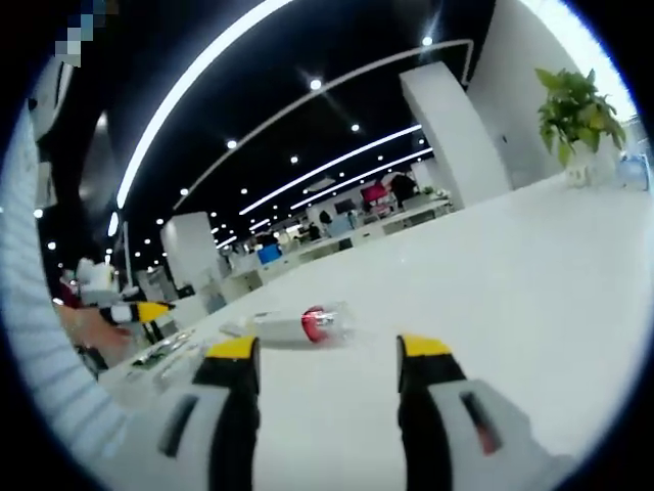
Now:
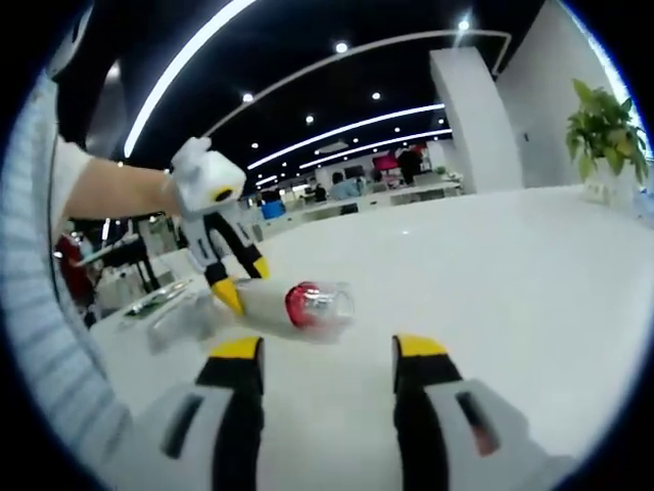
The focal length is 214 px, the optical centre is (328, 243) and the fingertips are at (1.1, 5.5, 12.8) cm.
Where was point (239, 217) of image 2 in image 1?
[237, 264]
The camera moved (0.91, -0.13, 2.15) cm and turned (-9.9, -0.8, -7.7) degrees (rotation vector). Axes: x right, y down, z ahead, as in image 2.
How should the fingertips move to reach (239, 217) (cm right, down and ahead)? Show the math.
Same point in image 1: (237, 264)
Lens distortion: small
Corrected for the turn = (237, 264) rotated by (9.9, 0.8, 7.7) degrees = (241, 215)
Shift in x = 241 - 239 = 2 px, too small to triangulate
Estimated depth: about 26.1 cm
Right of the camera: about -11.6 cm
Down from the camera: about -3.5 cm
From the fingertips = (right, down, depth) - fingertips = (-11.6, -3.5, 26.1) - (1.1, 5.5, 12.8) = (-12.7, -9.0, 13.3) cm
Between the fingers? no
